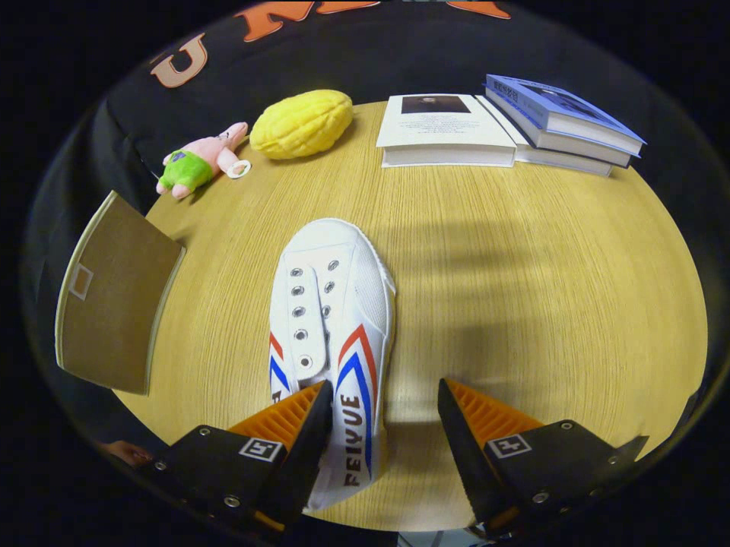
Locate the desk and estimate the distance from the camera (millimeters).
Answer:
(537, 289), 173 millimeters

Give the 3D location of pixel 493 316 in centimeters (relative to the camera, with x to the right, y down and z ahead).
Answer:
(10.1, 3.8, 17.4)

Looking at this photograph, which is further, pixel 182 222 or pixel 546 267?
pixel 182 222

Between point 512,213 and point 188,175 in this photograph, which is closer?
point 512,213

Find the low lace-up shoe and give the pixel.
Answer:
(333, 317)

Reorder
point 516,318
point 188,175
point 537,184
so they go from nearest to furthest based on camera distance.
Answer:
point 516,318 < point 537,184 < point 188,175

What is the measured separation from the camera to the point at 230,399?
187 millimetres

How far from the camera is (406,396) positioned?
0.532ft

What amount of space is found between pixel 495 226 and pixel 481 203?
3.7 centimetres

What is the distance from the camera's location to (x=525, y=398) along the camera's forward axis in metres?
0.135

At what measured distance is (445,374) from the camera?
6.43 inches

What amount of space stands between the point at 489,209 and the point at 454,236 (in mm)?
55

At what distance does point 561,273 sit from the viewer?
17.1cm

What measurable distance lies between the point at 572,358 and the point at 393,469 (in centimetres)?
17.4

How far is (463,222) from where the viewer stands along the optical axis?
223 mm

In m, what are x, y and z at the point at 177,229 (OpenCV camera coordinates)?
(-0.357, -0.098, 0.368)

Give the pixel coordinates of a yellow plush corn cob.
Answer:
(302, 124)

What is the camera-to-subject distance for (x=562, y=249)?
180 mm

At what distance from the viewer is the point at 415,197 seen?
25.3 cm

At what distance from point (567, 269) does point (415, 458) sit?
0.223 m
